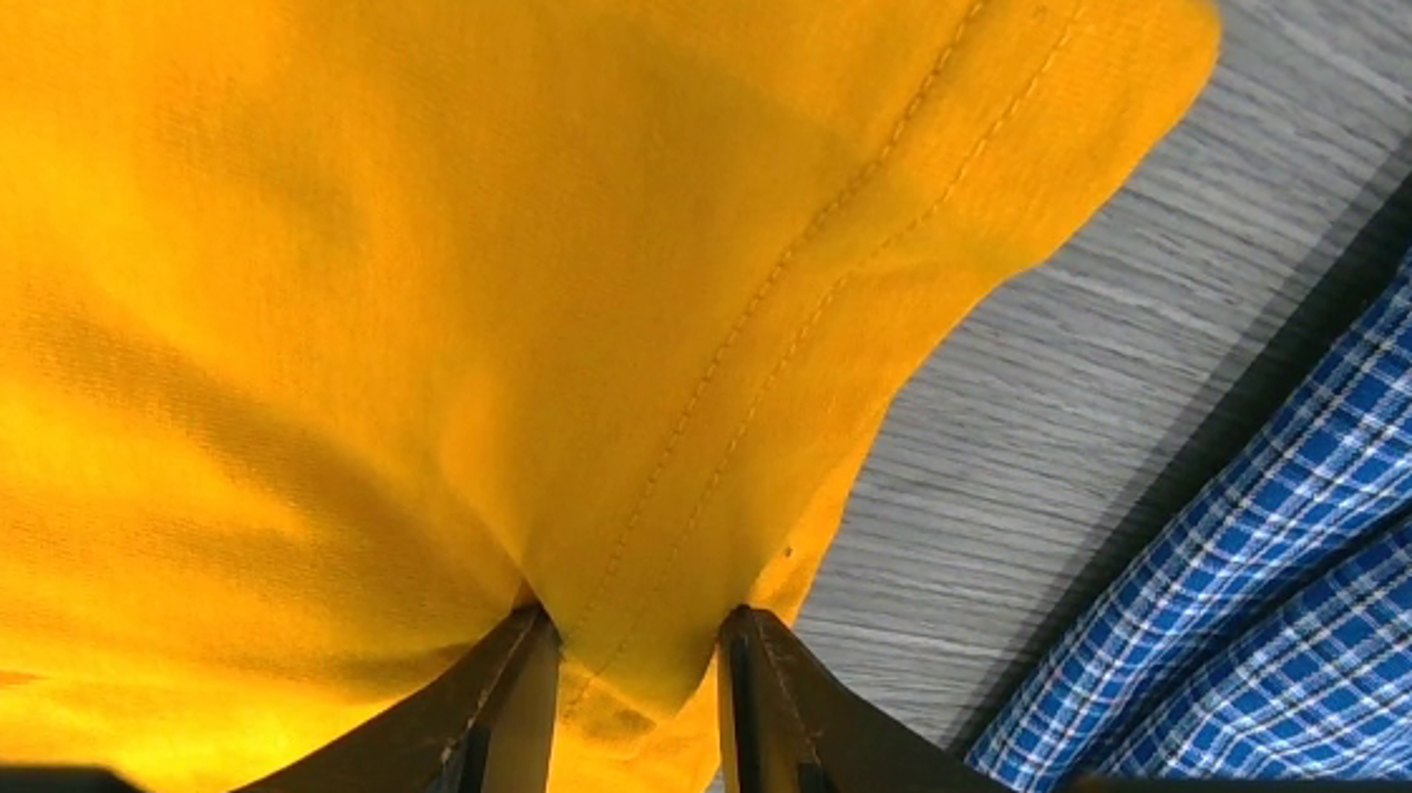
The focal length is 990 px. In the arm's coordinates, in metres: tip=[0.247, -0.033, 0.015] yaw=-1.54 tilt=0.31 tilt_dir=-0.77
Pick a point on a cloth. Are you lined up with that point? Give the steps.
Cloth: at (343, 280)
Going straight down, the gripper lands at: (634, 626)
Gap right in the picture: about -0.032 m
Gap up in the picture: about 0.059 m
Picture right, in the arm's axes = (cos(yaw), sin(yaw)) = (cos(-1.54), sin(-1.54)) = (0.031, -1.000)
Picture up, in the arm's axes = (-sin(yaw), cos(yaw)) = (1.000, 0.031)
Move = gap right * picture right + gap up * picture up = -0.032 * (0.031, -1.000) + 0.059 * (1.000, 0.031) = (0.058, 0.034) m
New position = tip + move = (0.247, -0.033) + (0.058, 0.034) = (0.305, 0.001) m
Length of the move = sqrt(0.058^2 + 0.034^2) = 0.067 m
Lined up (within 0.02 m)? 0.067 >= 0.02, so no
